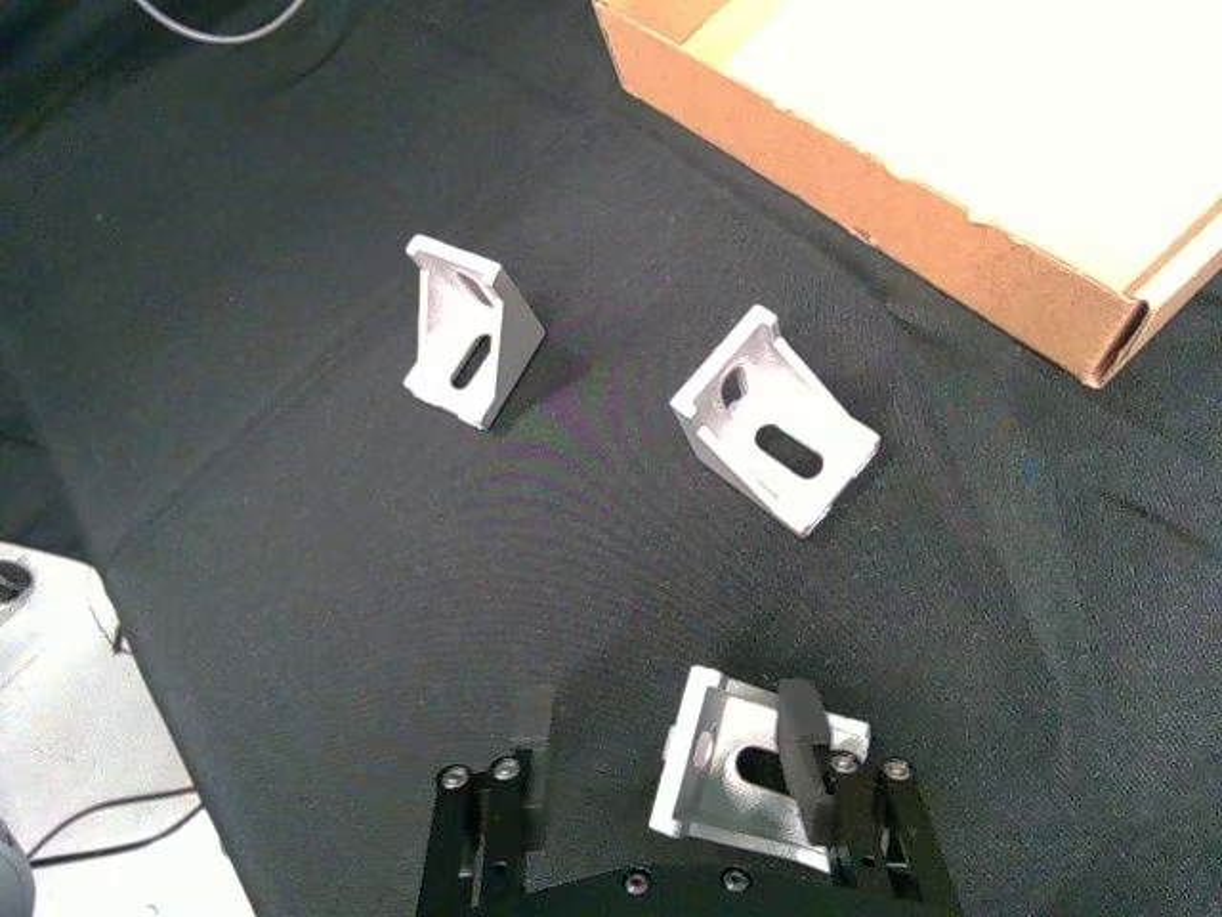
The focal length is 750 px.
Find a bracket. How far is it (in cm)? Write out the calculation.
Position in the image: (760, 421)
Edge pixels: (727, 480), (817, 378)
Size in the image = sqrt((817 - 727)^2 + (480 - 378)^2) = 136 px
True size ≈ 3.7 cm
Distance from the camera = focal length * true size / size in the image = 750 * 3.7 / 136 = 20.4 cm
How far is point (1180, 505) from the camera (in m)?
0.187
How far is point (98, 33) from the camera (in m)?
0.402
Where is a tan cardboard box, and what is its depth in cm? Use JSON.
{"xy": [1024, 151], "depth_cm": 23.1}
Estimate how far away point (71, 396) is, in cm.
31.0
